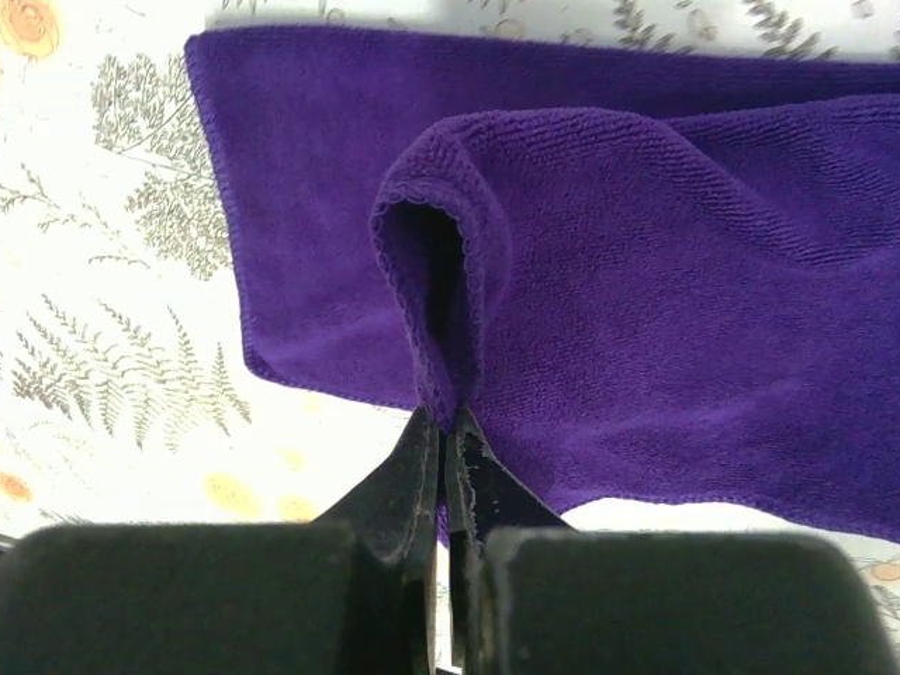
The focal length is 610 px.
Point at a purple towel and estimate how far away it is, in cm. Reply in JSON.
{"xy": [705, 259], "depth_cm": 18.9}
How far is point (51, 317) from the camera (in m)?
0.30
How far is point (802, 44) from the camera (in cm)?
16.7
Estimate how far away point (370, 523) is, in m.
0.08
